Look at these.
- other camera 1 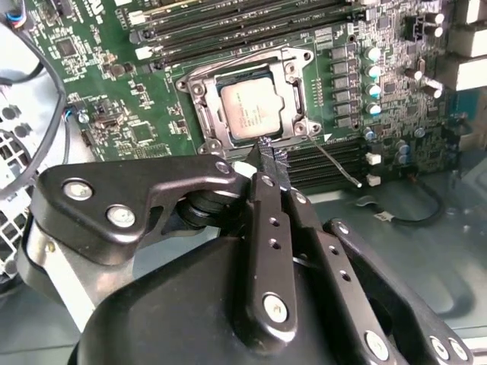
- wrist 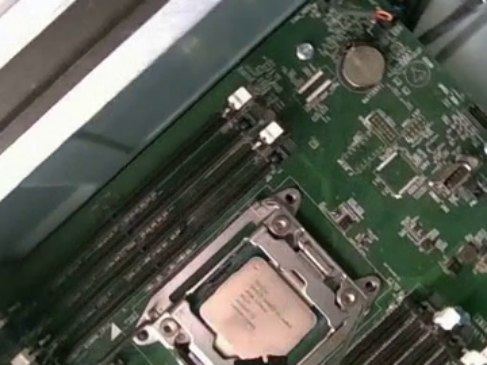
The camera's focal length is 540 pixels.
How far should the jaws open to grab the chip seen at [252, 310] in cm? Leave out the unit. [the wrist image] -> 4.4
